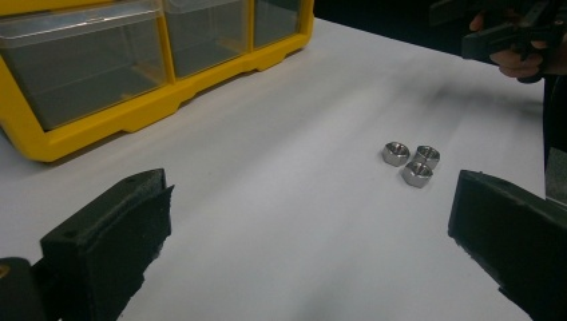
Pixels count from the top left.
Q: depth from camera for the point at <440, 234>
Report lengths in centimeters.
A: approx. 21.5 cm
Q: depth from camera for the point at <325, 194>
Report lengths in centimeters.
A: approx. 23.5 cm
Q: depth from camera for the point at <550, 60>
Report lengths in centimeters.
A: approx. 32.1 cm
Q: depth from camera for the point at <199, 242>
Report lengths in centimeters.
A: approx. 19.3 cm
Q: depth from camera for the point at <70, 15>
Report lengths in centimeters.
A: approx. 19.9 cm
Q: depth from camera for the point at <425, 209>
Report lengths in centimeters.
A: approx. 23.3 cm
